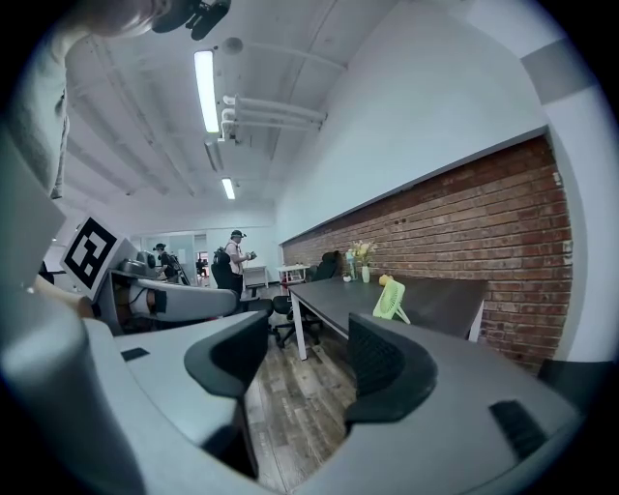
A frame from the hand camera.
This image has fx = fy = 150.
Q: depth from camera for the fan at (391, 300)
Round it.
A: 45 centimeters.
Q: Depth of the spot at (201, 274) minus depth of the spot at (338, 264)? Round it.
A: 259 centimeters.
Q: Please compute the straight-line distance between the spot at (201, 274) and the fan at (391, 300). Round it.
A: 593 centimeters.
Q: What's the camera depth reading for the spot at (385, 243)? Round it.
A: 124 centimeters.
